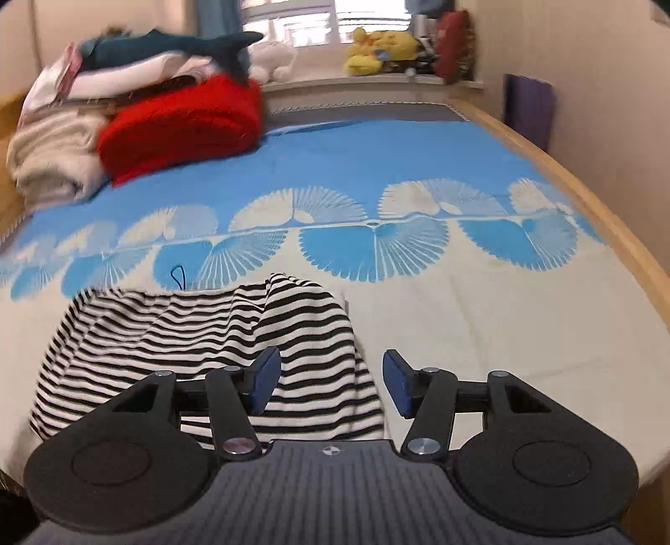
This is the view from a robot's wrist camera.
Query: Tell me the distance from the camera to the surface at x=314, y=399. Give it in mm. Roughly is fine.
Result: 292
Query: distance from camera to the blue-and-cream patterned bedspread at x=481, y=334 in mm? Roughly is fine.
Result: 350
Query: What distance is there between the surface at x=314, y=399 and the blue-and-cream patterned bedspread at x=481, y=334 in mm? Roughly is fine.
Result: 214
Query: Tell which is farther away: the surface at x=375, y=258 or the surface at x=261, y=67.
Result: surface at x=261, y=67
